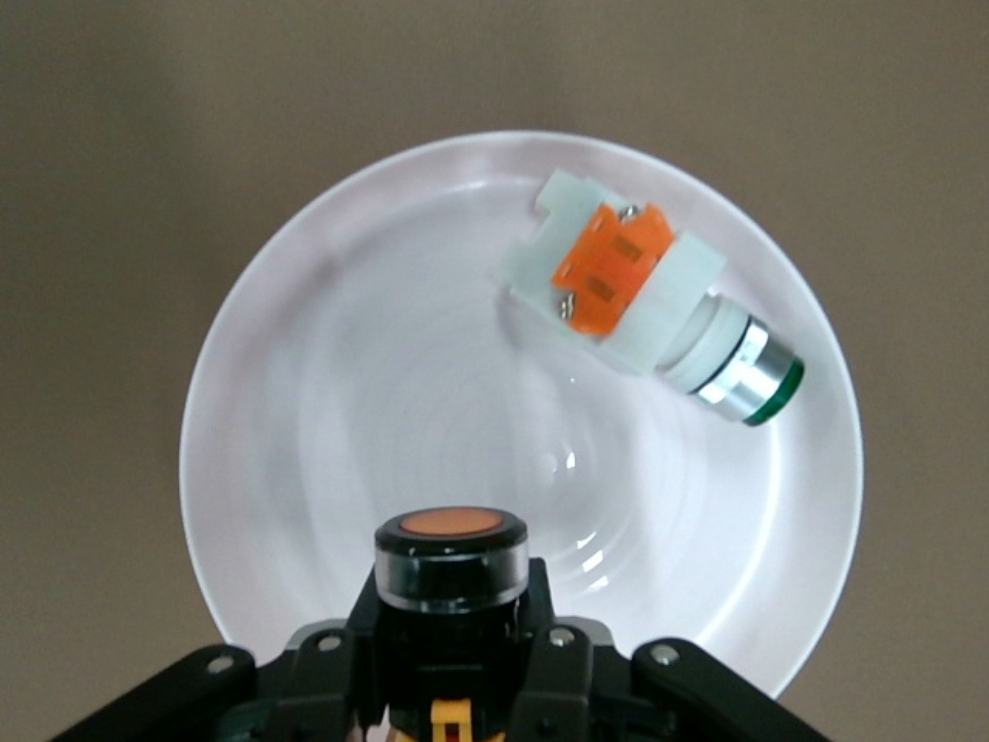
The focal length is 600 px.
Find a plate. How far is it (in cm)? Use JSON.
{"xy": [376, 382], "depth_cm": 17.6}
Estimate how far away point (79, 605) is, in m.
0.18
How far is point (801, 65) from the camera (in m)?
0.17
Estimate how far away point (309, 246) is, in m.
0.17
